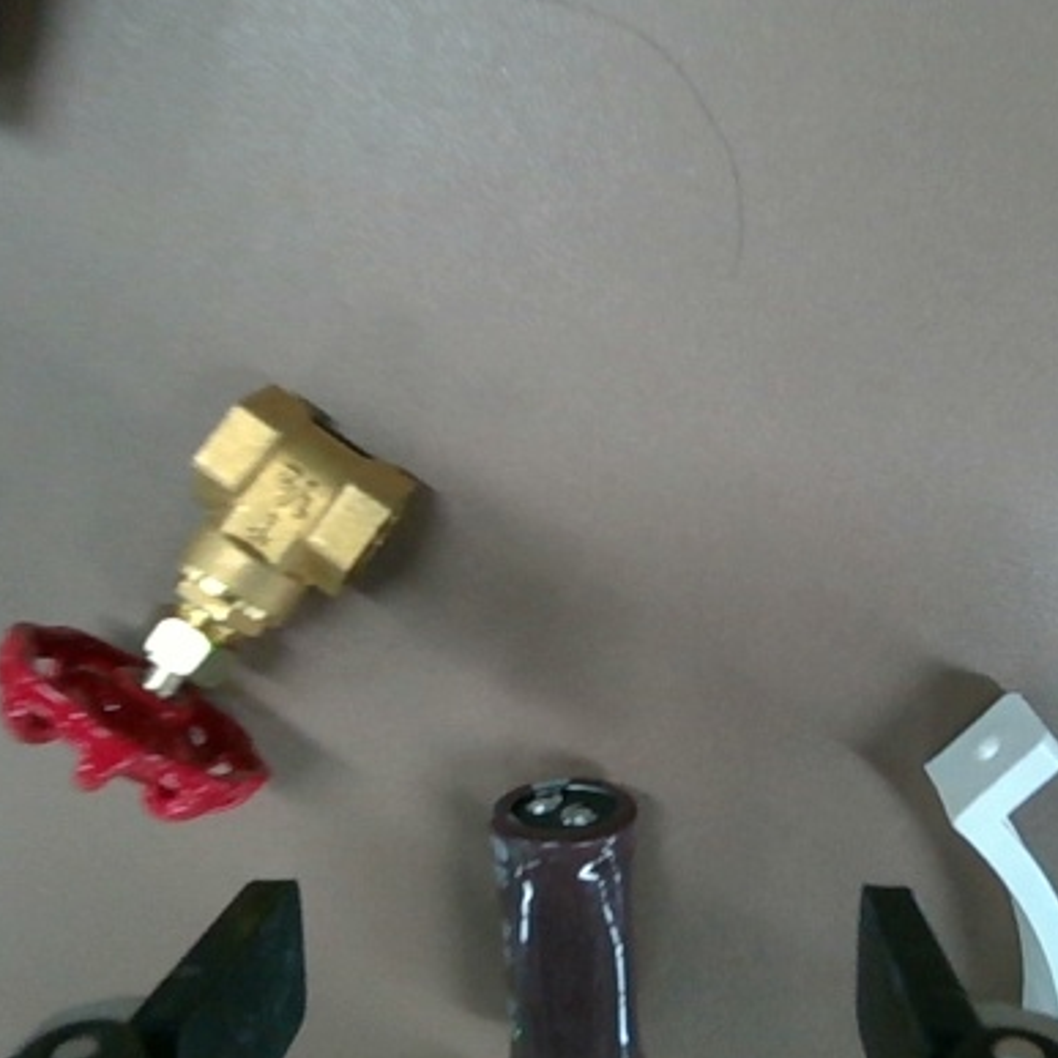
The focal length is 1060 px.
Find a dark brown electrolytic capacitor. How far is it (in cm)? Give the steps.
Position in the image: (570, 947)
Endpoints: (505, 950), (634, 946)
Size in the image = √((634 - 505)² + (950 - 946)²) = 129 px
Physical size ≈ 2.5 cm
Depth = focal length · physical size / size in the image = 1060 · 2.5 / 129 = 20.5 cm
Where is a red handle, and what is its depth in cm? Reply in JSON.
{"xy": [170, 742], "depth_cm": 18.6}
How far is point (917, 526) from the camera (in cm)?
21.6
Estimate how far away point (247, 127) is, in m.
0.20
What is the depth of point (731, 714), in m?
0.22
